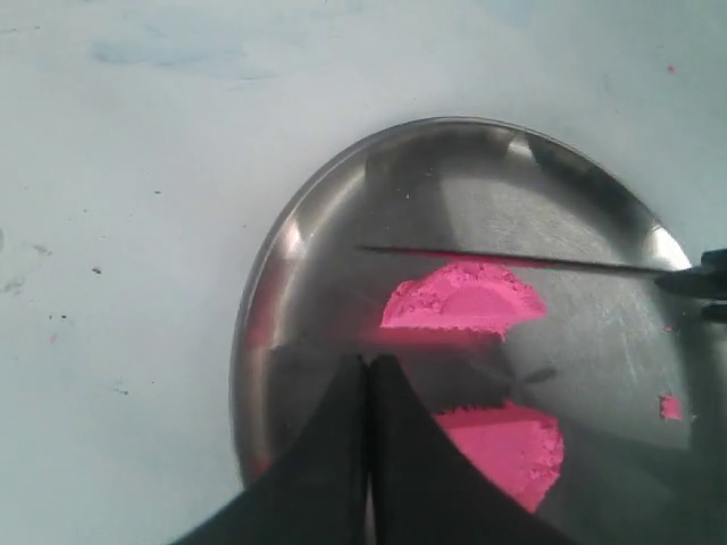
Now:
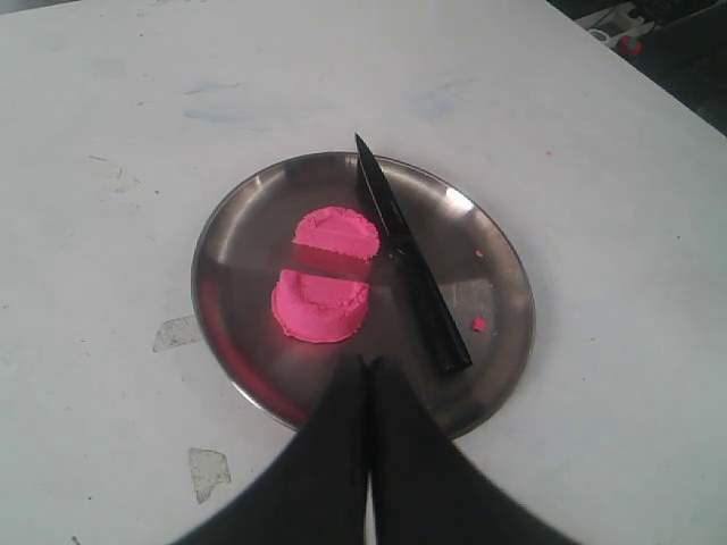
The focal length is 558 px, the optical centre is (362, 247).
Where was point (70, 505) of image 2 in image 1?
out of view
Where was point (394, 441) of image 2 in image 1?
on the gripper
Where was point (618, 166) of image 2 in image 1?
out of view
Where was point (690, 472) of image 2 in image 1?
out of view
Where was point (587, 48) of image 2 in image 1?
out of view
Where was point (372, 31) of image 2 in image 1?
out of view
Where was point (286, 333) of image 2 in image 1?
hidden
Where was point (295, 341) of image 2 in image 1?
hidden
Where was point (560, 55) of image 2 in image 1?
out of view
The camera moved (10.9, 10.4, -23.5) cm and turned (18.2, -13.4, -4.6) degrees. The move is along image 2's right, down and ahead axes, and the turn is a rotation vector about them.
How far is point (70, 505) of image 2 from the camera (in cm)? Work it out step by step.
Same point in image 1: out of view, so can't triangulate
Depth by eye ~ 31.5 cm
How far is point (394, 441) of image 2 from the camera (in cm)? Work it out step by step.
Same point in image 1: it moves with the camera, so can't triangulate
Depth by eye ~ 8.3 cm
